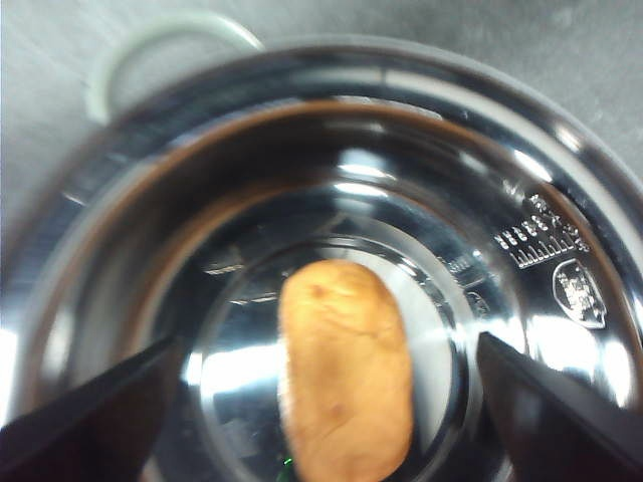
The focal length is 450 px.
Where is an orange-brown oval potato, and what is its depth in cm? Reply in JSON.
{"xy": [345, 384], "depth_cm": 17.0}
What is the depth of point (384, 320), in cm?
17.9
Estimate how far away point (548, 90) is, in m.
0.318
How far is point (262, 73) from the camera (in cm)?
15.9
